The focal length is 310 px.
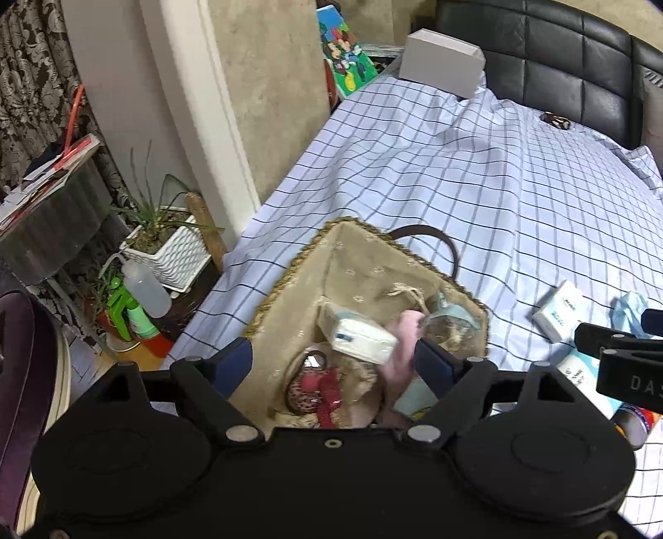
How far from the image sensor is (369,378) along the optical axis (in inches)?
9.25

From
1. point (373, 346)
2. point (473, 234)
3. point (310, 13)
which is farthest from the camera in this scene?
point (310, 13)

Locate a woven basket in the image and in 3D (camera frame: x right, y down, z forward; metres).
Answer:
[290, 286], at (-0.030, 0.012, 0.218)

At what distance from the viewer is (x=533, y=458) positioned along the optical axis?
0.140 ft

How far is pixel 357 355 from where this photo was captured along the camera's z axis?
0.780ft

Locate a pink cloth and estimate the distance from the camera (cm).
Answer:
(404,332), 24.7 cm

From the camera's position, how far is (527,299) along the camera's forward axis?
35.5 cm

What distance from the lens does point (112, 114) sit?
45.0cm

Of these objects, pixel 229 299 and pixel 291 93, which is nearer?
pixel 229 299

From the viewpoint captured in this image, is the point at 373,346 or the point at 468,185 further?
the point at 468,185

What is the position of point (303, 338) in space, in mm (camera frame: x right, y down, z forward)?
(-28, 64, 286)

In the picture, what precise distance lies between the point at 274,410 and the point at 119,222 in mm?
698

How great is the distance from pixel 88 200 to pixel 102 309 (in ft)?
1.055

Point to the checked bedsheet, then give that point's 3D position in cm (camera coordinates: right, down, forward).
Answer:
(477,199), at (21.5, -10.6, 42.2)

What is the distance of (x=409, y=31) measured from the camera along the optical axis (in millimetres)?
1009

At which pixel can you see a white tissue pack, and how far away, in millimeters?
[365,338], 238 millimeters

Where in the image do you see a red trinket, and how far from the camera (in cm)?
(324, 389), 22.3 cm

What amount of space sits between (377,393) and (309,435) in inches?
8.76

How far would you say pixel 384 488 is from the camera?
44mm

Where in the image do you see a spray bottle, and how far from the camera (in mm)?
(145, 286), 490 mm

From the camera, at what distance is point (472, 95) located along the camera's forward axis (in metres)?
0.609

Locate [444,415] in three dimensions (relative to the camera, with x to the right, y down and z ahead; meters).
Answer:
(0.026, 0.034, 0.064)

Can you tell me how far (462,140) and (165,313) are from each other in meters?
0.676
